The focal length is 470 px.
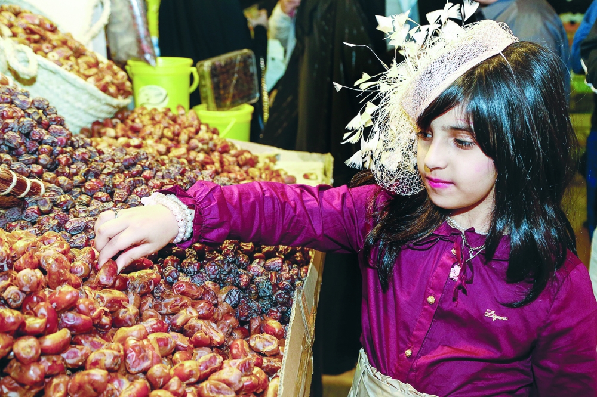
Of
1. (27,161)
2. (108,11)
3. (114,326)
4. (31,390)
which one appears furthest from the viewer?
(108,11)

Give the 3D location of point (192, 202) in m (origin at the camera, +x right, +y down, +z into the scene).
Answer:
(-0.29, 0.01, 1.26)

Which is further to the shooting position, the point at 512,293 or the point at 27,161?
the point at 27,161

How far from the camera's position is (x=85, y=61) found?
7.29ft

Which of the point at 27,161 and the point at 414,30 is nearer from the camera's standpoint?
the point at 414,30

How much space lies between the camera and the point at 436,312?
1241 millimetres

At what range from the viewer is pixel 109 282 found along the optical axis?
109 centimetres

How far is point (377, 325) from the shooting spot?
1390 millimetres

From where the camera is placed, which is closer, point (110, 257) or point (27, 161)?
point (110, 257)

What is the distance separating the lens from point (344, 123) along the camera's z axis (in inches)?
123

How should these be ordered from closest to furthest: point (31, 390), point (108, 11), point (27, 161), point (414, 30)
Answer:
point (31, 390), point (414, 30), point (27, 161), point (108, 11)

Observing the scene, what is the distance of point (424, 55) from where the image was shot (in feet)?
4.00

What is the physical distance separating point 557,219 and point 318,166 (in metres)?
1.36

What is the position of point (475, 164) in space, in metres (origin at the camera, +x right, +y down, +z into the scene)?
(0.41, -0.08, 1.08)

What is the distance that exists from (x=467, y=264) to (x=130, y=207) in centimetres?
103

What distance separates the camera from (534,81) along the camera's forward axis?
1.07m

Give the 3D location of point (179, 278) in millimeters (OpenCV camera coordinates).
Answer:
(-321, 218, 1270)

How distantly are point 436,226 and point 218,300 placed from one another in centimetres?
63

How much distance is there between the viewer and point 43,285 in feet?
3.17

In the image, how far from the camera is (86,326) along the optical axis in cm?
94

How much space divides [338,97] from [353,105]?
108mm

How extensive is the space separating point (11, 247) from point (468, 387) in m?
1.17

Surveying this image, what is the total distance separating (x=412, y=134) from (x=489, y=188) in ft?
0.90
